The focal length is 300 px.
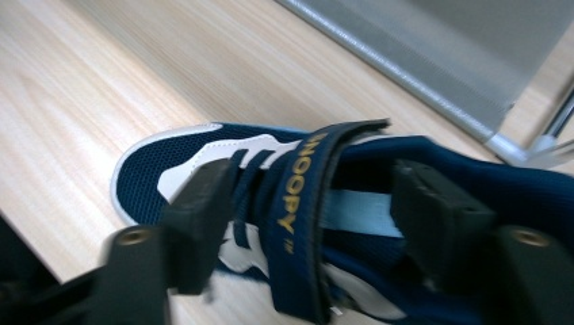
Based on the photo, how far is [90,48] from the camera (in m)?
0.224

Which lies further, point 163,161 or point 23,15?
point 23,15

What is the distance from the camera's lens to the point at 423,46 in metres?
0.217

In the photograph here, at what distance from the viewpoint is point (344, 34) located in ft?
0.718

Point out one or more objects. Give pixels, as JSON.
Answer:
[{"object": "strap", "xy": [298, 197]}]

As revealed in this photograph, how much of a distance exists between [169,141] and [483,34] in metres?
0.235

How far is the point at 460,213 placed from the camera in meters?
0.065

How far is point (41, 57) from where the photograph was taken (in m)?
0.222

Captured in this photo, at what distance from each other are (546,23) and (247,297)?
0.291 m

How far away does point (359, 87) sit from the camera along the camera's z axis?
21.2cm

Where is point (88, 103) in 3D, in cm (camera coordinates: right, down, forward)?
(-14.3, -4.2, 21.2)

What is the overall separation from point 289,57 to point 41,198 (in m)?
0.196

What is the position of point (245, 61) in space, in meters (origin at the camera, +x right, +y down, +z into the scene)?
(-0.030, -0.075, 0.219)

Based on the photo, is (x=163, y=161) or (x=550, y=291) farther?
(x=163, y=161)

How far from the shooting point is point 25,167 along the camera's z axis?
0.200 meters

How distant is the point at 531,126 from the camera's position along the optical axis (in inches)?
7.96

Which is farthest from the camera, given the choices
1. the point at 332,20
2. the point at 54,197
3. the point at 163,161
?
the point at 332,20

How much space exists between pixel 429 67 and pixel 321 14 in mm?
90
